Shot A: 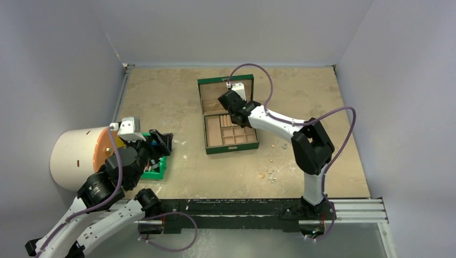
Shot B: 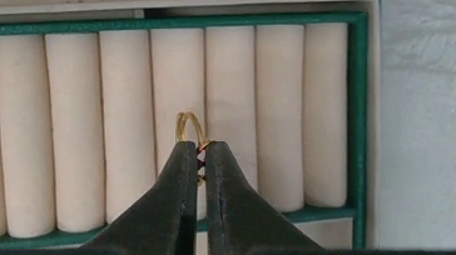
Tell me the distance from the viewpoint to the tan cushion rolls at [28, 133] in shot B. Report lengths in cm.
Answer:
16.4 cm
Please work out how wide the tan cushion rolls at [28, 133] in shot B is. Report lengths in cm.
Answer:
1.5 cm
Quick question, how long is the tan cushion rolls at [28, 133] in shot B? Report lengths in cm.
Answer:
6.1 cm
